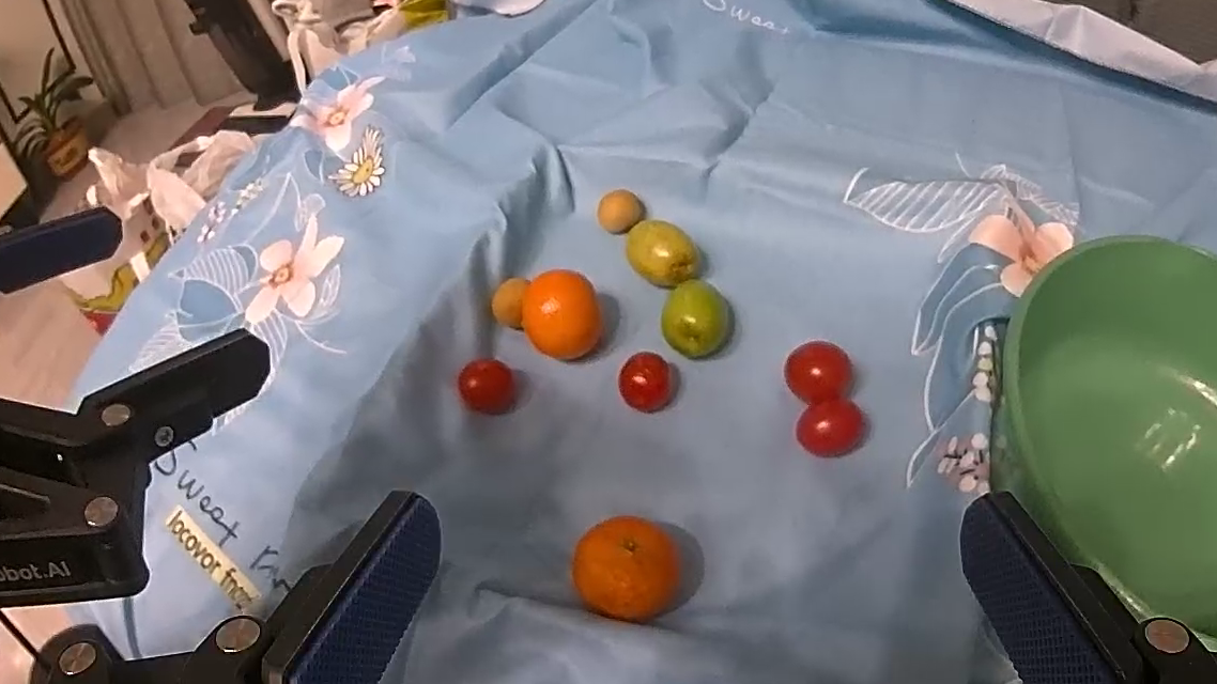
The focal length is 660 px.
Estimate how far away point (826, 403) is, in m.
0.29
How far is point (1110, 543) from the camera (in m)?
0.24
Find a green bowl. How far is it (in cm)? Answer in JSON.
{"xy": [1183, 433], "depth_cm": 27.4}
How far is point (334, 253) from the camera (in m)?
0.39
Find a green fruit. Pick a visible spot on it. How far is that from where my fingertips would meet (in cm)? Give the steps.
Where the fingertips would meet: at (706, 491), depth ≈ 12.9 cm
Green fruit: at (695, 312), depth ≈ 32.0 cm
Forward = object depth - fingertip depth = 32.0 - 12.9 = 19.1 cm
Right of the fingertips ≈ -0.4 cm
Down from the fingertips ≈ -3.5 cm
Distance = sqrt(forward^2 + right^2 + down^2) = sqrt(19.1^2 + (-0.4)^2 + (-3.5)^2) = 19.4 cm
